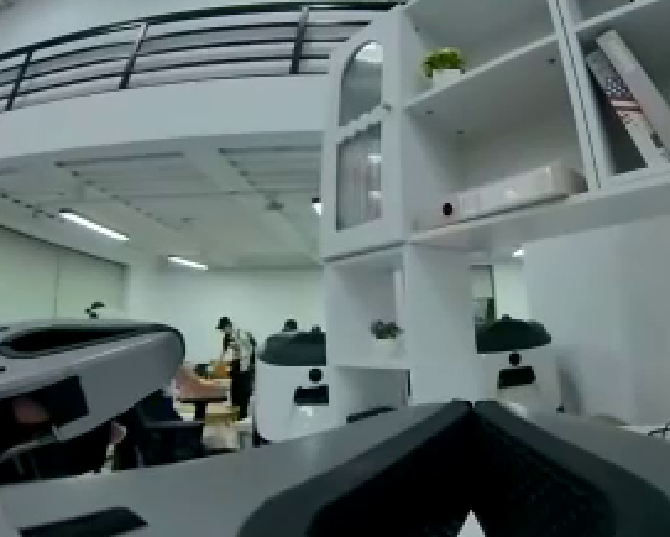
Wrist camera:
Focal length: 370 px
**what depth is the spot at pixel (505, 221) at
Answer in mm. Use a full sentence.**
From where the picture was taken, the spot at pixel (505, 221) is about 600 mm away.

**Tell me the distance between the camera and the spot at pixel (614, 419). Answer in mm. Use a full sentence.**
The range from the camera to the spot at pixel (614, 419) is 1084 mm.

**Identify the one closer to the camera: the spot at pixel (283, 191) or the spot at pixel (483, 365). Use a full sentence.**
In this photo, of the spot at pixel (283, 191) and the spot at pixel (483, 365), the one closer to the camera is the spot at pixel (483, 365).

